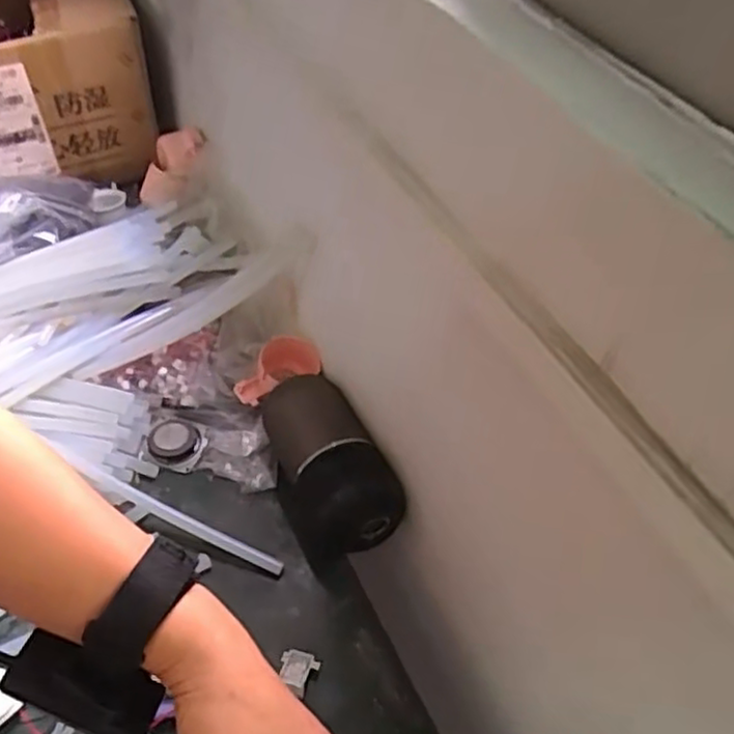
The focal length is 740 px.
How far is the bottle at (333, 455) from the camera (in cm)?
63.8
